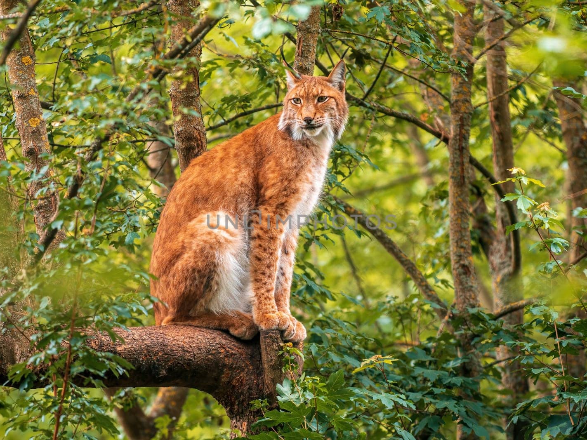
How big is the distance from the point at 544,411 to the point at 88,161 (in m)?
6.79

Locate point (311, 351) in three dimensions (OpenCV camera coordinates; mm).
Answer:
(141, 1051, 9179)

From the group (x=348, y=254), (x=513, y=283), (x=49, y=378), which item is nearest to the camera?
(x=49, y=378)

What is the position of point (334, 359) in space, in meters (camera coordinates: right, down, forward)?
(0.32, 1.08, 8.94)

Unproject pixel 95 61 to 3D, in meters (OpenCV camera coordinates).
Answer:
(-1.56, -1.25, 9.08)

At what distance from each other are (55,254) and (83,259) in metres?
0.16

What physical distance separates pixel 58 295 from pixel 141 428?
29.2 ft

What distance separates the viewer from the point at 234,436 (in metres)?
7.84

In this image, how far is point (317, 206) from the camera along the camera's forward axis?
10.8 metres

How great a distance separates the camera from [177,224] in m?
9.07

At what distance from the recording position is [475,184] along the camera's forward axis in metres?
14.1

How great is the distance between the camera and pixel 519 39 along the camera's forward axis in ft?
20.8

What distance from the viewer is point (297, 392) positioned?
6.77 metres

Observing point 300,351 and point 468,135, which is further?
point 468,135

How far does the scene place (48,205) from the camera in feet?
24.2

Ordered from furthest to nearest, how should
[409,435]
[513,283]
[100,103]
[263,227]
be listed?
[513,283] > [263,227] > [409,435] > [100,103]

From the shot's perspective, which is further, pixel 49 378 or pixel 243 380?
pixel 243 380

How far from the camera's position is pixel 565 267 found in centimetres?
875

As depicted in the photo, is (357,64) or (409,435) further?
(357,64)

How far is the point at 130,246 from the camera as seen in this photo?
9.56 m

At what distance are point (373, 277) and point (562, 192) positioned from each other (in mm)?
10962

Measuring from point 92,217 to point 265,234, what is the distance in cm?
349

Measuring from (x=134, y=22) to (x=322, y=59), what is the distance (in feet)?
27.6
